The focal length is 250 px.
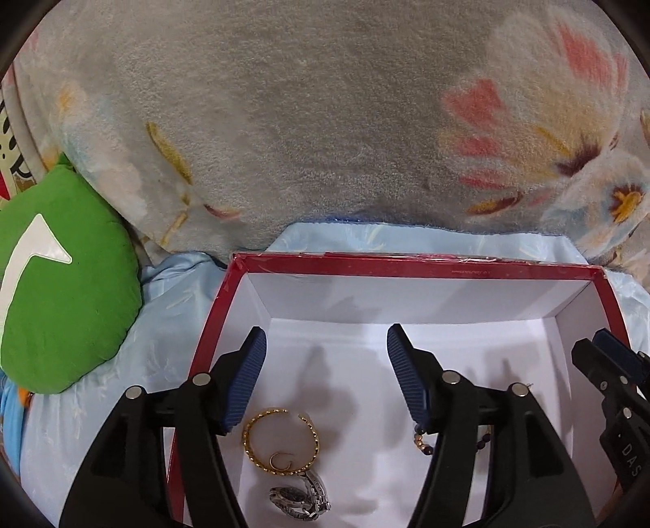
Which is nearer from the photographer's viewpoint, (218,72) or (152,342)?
(218,72)

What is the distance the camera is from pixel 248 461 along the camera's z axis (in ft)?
0.464

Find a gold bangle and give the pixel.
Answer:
(280,441)

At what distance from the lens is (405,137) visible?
0.155 metres

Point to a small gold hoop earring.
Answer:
[282, 463]

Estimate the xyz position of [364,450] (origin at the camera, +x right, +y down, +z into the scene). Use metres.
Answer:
(0.030, 0.139, 0.147)

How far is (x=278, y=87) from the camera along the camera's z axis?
13.1cm

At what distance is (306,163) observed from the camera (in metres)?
0.185

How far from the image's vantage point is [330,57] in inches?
4.41

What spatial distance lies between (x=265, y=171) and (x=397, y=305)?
0.490 ft

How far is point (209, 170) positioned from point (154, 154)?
60mm

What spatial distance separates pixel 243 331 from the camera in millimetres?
163

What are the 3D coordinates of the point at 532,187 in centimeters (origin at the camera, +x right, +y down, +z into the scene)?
(18.2, -6.7, 15.5)

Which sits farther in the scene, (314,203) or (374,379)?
(314,203)

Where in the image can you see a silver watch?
(301,498)

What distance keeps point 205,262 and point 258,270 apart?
0.160 metres

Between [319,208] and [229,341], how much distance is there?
0.460ft

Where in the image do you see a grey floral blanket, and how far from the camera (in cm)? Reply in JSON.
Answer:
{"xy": [325, 122], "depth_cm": 15.4}

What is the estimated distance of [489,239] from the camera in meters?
0.212

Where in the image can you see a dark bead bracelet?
[427, 439]

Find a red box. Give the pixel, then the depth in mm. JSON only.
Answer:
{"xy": [406, 264], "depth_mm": 152}

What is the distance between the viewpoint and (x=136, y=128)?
5.67 inches

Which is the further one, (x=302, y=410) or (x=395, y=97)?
(x=302, y=410)
